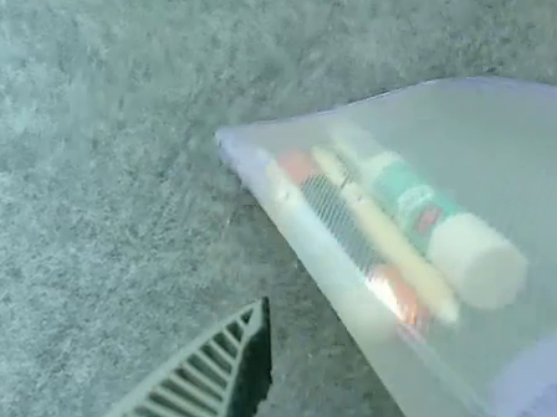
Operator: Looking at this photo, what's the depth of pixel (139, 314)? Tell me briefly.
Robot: 265 mm.
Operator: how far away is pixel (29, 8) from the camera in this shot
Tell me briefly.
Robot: Approximately 266 mm.
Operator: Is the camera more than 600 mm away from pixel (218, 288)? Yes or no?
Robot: no
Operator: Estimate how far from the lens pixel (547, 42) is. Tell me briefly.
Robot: Roughly 300 mm from the viewpoint.
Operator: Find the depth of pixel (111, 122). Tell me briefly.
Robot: It's roughly 268 mm from the lens.
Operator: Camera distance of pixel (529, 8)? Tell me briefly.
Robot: It's 299 mm away.
